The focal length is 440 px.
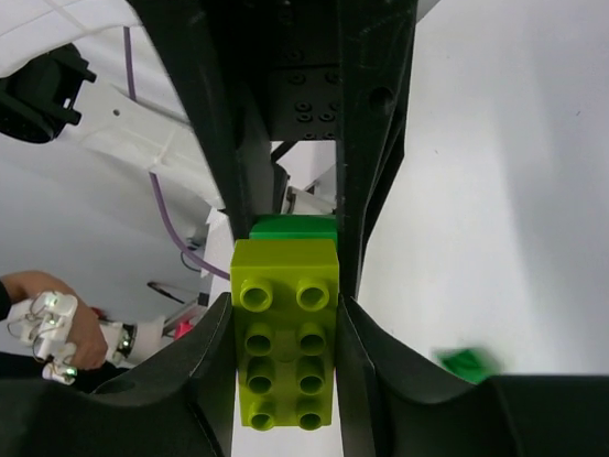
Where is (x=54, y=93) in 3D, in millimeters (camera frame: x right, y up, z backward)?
(-221, 120, -378)

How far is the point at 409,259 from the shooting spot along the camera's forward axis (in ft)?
1.529

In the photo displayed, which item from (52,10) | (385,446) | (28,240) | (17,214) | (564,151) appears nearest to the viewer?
(385,446)

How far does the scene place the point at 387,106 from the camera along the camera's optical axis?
5.55 inches

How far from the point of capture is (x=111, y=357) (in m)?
1.111

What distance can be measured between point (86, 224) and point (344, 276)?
1443 millimetres

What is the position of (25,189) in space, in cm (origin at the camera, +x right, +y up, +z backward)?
(-81.9, 11.3, -124.8)

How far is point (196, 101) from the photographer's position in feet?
0.466

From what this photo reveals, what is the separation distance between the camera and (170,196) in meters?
1.296

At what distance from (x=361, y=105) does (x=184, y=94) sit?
0.188 feet

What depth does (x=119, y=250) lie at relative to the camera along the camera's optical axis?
1578mm

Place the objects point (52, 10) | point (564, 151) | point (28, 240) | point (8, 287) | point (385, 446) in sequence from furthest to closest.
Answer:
point (28, 240)
point (8, 287)
point (564, 151)
point (52, 10)
point (385, 446)

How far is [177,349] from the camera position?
0.305ft

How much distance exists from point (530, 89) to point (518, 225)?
0.132 metres

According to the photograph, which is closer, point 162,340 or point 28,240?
point 162,340

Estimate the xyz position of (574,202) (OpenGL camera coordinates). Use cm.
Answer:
(20.4, 2.0, -33.0)

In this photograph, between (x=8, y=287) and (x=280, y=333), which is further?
(x=8, y=287)

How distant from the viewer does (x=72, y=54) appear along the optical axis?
15.51 inches

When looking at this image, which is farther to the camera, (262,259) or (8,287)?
(8,287)

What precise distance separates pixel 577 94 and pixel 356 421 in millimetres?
369

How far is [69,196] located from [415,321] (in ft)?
3.915

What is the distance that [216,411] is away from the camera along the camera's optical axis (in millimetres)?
91

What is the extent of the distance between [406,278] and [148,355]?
0.897 meters
